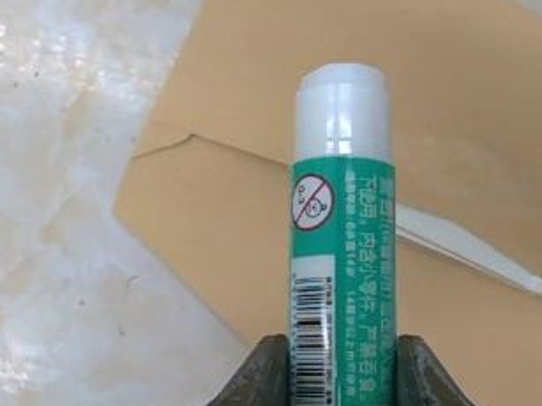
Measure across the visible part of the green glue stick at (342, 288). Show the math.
Physical size ≈ 1.8 cm
Edge pixels: (290, 288), (396, 288)
Apparent size = 396 - 290 = 106 px
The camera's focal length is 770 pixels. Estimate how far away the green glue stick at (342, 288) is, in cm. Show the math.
Depth = focal length * physical size / apparent size = 770 * 1.8 / 106 = 13.1 cm
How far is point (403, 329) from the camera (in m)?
0.284
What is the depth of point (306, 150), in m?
0.134
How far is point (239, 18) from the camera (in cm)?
25.8
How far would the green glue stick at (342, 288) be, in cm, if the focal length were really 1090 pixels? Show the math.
Depth = focal length * physical size / apparent size = 1090 * 1.8 / 106 = 18.5 cm
